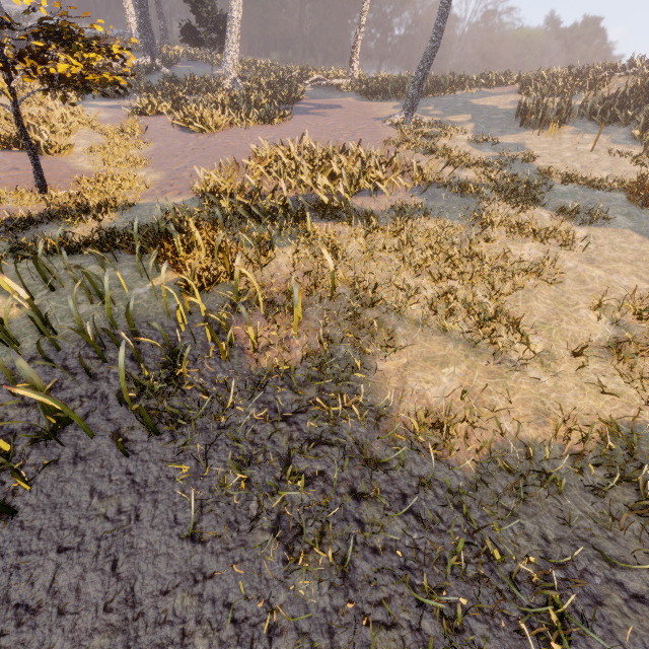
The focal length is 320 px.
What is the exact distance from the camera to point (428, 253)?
7.69 m

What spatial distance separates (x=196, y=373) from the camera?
480 centimetres

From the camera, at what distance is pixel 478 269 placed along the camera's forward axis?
7.12m

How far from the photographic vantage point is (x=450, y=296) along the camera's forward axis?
5.98 metres

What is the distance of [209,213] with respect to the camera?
29.8 ft

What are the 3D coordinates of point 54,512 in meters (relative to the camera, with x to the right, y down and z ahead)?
(-2.80, 1.95, 3.36)

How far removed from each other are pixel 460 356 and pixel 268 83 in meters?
33.1

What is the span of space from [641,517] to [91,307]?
827 centimetres

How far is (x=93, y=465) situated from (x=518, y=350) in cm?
610

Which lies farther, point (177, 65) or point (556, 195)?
point (177, 65)

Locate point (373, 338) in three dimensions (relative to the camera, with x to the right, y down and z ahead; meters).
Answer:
(0.80, 0.22, 5.29)

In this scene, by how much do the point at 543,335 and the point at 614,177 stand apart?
31.2ft

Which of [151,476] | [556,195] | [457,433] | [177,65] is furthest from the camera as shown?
[177,65]

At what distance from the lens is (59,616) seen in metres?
2.76

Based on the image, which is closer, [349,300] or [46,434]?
[46,434]

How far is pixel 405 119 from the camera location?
17.8 m

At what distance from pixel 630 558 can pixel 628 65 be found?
32254mm

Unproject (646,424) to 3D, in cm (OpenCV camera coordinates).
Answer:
(415, 129, 419)

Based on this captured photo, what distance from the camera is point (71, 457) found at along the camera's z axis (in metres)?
3.80

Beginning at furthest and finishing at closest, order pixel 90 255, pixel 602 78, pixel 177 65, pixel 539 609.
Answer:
pixel 177 65 → pixel 602 78 → pixel 90 255 → pixel 539 609

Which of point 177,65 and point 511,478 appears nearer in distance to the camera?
point 511,478

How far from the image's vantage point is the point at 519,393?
4.58 meters

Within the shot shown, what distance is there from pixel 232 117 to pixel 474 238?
49.4ft
